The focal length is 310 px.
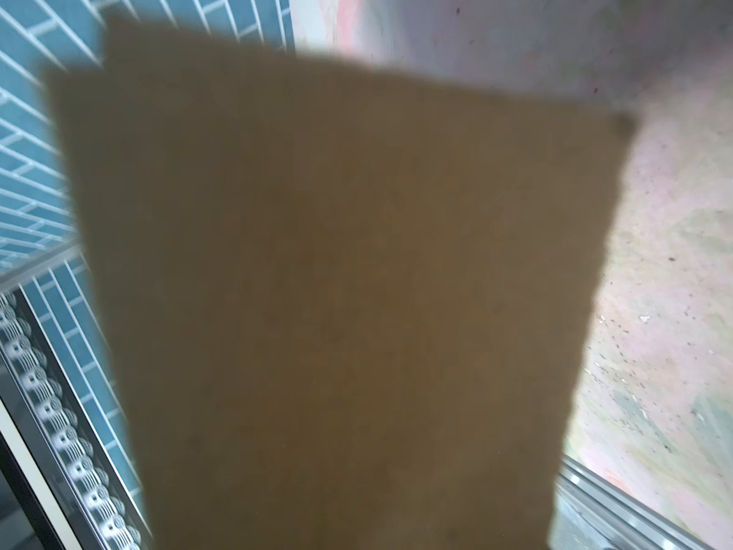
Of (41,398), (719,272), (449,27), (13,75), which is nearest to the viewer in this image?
(719,272)

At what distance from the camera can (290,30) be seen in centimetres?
59.2

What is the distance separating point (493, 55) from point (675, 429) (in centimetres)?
25.9

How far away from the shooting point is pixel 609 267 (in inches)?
7.70

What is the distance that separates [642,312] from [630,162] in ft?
0.286

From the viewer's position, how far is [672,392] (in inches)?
7.62

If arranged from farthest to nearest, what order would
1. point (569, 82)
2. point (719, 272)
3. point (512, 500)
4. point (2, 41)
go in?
1. point (2, 41)
2. point (569, 82)
3. point (719, 272)
4. point (512, 500)

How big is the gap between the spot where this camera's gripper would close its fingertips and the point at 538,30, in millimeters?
212

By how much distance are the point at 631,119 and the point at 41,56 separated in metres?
0.643

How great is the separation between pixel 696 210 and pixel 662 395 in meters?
0.127

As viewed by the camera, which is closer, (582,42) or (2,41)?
(582,42)

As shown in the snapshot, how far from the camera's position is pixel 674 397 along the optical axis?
0.195m

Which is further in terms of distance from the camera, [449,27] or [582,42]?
[449,27]

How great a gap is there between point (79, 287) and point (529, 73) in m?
1.066

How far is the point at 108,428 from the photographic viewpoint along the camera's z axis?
811mm

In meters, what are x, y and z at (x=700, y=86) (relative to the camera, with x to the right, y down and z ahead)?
(0.128, -0.068, 0.123)

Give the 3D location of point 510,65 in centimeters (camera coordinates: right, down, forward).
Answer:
(8.7, -11.9, 19.4)

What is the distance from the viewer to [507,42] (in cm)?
18.9

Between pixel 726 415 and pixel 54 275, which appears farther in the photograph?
pixel 54 275

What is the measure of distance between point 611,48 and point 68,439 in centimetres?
120.2

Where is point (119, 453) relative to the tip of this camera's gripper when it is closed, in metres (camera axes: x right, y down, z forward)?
(-0.670, 0.401, 0.726)

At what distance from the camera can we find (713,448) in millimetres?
185

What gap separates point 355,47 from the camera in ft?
1.212

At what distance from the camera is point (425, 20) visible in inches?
9.59

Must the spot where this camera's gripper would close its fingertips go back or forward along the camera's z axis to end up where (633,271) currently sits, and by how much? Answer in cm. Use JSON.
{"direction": "forward", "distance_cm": 8.9}

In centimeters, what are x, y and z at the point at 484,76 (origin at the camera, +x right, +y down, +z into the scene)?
(8.0, -12.6, 21.7)

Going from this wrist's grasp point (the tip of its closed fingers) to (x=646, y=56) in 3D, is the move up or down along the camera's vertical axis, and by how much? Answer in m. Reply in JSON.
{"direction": "up", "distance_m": 0.140}
